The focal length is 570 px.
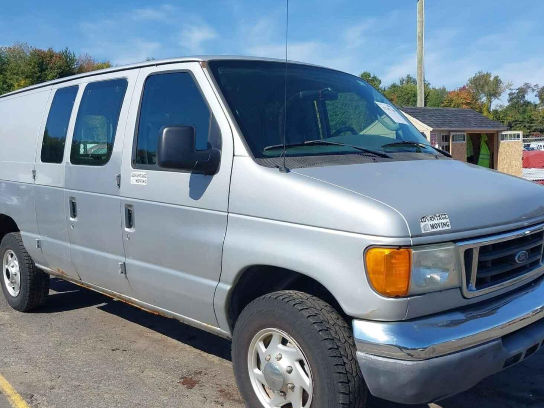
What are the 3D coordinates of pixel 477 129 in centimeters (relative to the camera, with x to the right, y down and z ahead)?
(637, -230, 1810)

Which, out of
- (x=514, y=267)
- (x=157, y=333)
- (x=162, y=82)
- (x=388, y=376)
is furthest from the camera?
(x=157, y=333)

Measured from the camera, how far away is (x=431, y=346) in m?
2.72

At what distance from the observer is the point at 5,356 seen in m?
4.75

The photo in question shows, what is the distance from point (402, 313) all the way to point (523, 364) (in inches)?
91.0

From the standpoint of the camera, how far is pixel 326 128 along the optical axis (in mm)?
3939

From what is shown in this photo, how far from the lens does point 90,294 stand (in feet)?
22.4

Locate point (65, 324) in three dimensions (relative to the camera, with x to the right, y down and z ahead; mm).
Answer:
(-2080, 1209, 5618)

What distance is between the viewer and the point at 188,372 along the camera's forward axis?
4378mm

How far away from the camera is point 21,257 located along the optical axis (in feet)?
18.7

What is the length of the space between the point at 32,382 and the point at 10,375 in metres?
0.28

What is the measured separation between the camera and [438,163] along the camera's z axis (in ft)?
12.5

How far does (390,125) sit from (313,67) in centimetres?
76

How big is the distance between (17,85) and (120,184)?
47.1 metres

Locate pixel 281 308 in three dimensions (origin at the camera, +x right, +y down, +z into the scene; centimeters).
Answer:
(5, 57, 310)

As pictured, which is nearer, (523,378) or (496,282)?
(496,282)

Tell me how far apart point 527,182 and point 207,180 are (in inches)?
82.7

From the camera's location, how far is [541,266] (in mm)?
3571

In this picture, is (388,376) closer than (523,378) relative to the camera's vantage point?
Yes

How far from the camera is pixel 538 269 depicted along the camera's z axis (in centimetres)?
354

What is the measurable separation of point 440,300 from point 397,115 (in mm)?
2108

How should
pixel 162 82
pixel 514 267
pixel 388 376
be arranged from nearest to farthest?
pixel 388 376, pixel 514 267, pixel 162 82

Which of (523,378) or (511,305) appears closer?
(511,305)
